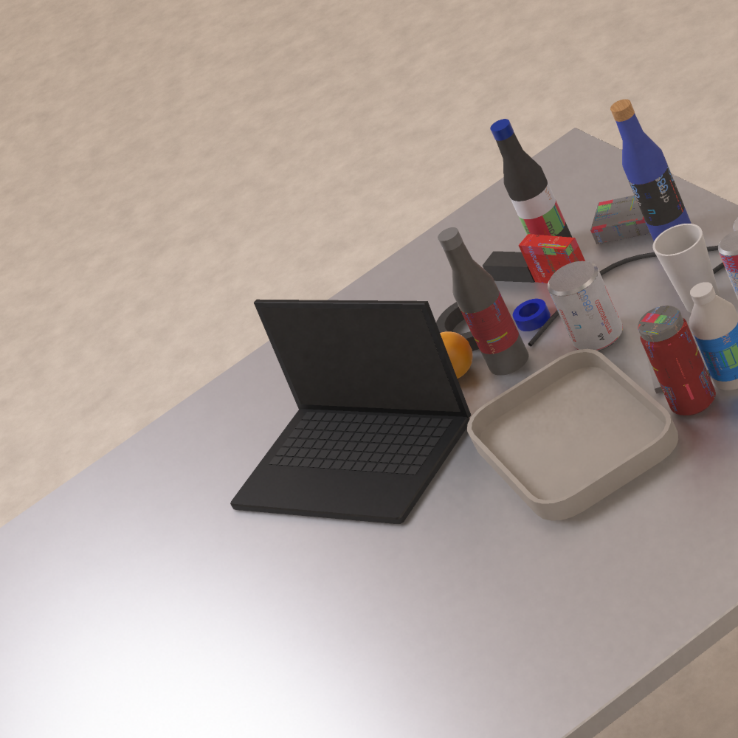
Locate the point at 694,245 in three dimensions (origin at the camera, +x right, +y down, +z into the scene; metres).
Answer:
(0.438, -0.166, 2.976)

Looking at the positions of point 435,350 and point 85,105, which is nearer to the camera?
point 435,350

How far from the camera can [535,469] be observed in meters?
2.919

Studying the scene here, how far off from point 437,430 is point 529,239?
353mm

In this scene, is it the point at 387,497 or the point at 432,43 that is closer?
the point at 387,497

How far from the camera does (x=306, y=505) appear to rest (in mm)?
3050

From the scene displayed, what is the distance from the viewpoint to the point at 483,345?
309.7 cm

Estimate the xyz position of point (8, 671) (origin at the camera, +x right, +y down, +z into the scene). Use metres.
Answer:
(-0.497, 0.417, 3.056)

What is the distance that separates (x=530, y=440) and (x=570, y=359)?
14.4 cm

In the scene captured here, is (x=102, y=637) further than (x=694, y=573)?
Yes

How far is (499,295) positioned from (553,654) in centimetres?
62.4

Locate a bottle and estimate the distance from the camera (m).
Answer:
[648,173], 3.129 m

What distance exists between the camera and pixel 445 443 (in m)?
3.030

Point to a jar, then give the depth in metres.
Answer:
(676, 360), 2.821 metres

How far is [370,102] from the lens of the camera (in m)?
5.571

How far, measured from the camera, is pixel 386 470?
119.56 inches

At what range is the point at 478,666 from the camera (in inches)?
105.17

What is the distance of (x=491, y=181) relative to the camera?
5.021 meters

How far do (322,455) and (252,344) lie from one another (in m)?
1.786
